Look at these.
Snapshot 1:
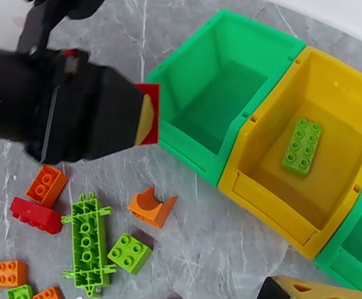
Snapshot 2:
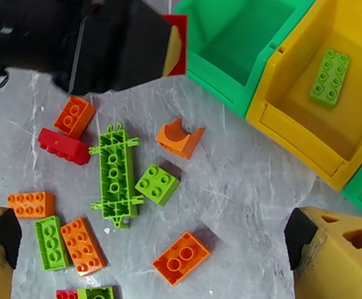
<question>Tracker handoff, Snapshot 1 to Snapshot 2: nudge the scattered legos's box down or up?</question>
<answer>Up</answer>
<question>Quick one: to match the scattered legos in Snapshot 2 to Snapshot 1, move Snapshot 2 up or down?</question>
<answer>Down</answer>
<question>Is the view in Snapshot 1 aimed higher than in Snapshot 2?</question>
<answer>Yes</answer>
